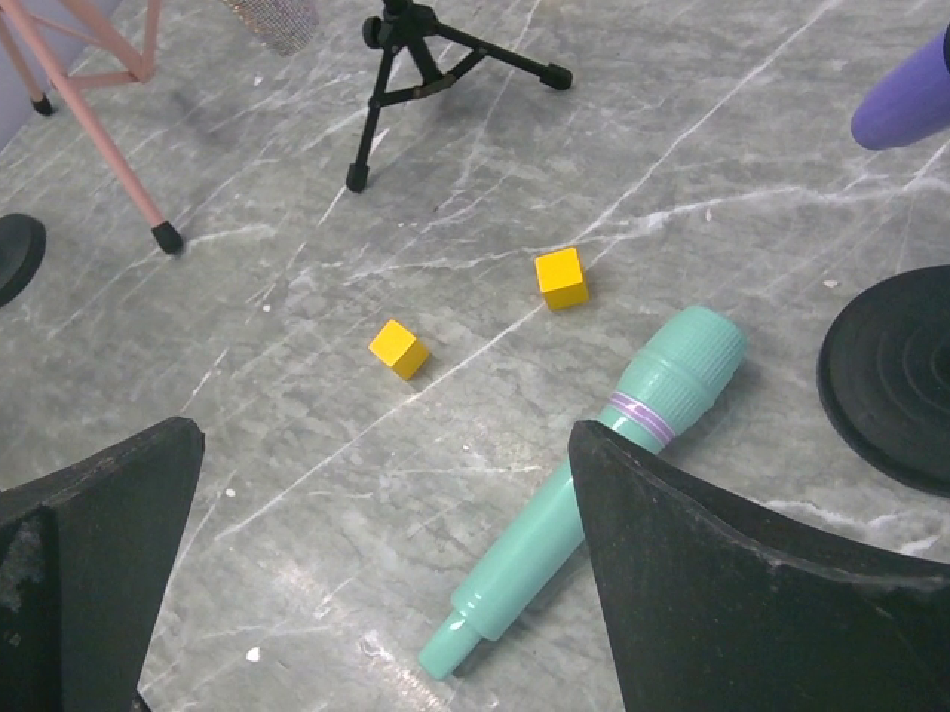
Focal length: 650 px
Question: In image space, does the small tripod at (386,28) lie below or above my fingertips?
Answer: above

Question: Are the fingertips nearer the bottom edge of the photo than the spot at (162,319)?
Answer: yes

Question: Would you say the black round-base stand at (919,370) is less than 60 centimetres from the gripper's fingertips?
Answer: yes

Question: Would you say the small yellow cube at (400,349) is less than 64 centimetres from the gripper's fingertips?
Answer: yes

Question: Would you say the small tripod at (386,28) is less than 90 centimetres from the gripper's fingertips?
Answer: yes

